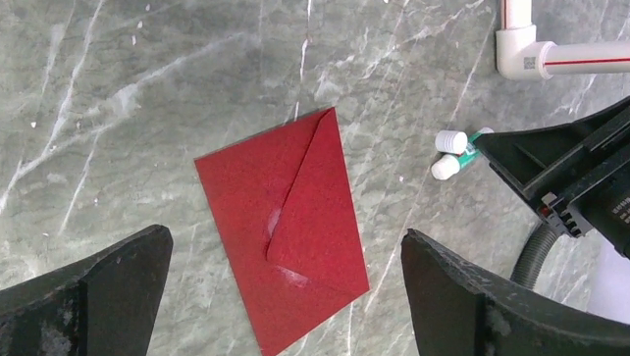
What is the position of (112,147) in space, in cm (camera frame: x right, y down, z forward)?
(-11.2, -1.7, 23.1)

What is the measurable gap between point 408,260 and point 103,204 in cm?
17.7

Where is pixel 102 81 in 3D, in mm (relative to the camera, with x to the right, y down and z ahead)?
(-113, -51, 222)

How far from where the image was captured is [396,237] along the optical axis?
382mm

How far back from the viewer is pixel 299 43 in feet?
0.948

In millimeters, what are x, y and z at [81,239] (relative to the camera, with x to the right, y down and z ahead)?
(-129, 34, 229)

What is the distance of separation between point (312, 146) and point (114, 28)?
0.147 metres

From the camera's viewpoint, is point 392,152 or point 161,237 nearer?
point 161,237

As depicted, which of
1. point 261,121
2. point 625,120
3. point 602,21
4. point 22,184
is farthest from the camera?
point 602,21

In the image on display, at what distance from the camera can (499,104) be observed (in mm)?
440

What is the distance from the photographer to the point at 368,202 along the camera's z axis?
353 mm

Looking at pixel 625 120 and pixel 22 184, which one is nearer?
pixel 22 184

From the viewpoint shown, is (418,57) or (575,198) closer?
(575,198)

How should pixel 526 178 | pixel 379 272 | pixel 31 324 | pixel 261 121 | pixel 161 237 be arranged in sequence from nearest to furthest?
1. pixel 31 324
2. pixel 161 237
3. pixel 261 121
4. pixel 526 178
5. pixel 379 272

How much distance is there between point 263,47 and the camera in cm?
27.4

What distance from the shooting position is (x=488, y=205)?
1.511ft

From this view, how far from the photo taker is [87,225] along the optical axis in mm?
230

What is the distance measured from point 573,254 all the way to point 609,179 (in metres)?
0.362

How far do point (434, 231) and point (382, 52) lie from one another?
0.593 feet

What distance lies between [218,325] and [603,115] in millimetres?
317

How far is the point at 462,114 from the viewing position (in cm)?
40.5

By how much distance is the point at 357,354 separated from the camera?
380mm

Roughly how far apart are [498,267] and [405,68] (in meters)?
0.278
